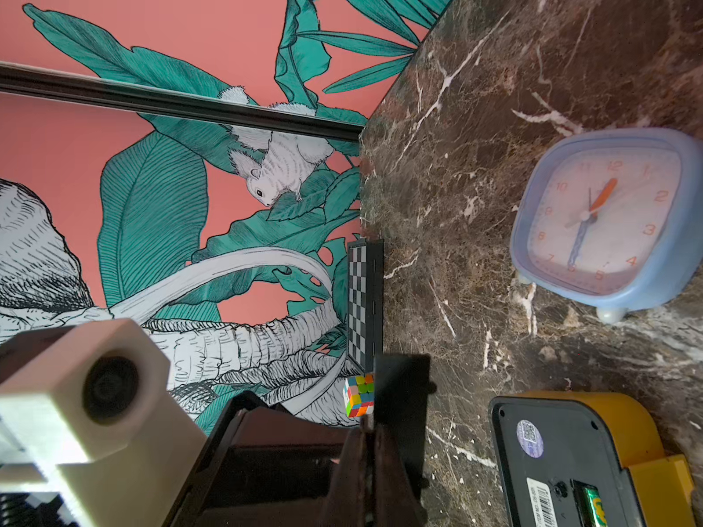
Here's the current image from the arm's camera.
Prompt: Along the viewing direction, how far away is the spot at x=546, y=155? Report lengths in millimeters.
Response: It's 194mm away.

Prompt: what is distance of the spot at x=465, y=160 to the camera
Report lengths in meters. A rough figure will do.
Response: Around 0.34m.

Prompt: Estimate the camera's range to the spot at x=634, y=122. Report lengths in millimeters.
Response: 179mm or so.

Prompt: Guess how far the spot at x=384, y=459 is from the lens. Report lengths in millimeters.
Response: Looks like 76mm.

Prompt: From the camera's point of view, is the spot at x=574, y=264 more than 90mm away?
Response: yes

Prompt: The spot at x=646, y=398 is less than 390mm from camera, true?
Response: yes

